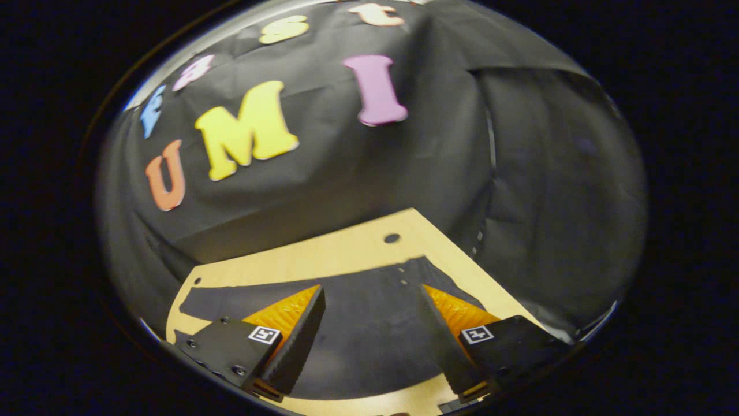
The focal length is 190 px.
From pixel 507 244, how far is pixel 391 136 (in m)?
0.815

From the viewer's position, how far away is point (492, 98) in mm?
522

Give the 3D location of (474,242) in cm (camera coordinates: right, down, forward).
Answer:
(57.2, 18.6, 90.1)

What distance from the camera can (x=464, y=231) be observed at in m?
0.839

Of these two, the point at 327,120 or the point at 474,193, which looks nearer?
the point at 327,120

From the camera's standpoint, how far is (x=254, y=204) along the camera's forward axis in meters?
0.569

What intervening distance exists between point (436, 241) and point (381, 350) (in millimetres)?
370

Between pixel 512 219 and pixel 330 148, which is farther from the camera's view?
pixel 512 219

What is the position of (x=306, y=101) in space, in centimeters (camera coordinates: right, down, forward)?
(-20.5, -39.8, 46.4)

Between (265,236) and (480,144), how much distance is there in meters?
0.981

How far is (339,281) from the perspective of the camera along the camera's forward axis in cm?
43.6

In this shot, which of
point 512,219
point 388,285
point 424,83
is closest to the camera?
point 388,285

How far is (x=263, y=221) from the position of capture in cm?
60.6

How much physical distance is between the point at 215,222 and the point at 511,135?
4.171 feet

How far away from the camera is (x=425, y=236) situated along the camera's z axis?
0.554 metres

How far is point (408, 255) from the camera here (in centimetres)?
49.1

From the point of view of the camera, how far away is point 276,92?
420 millimetres
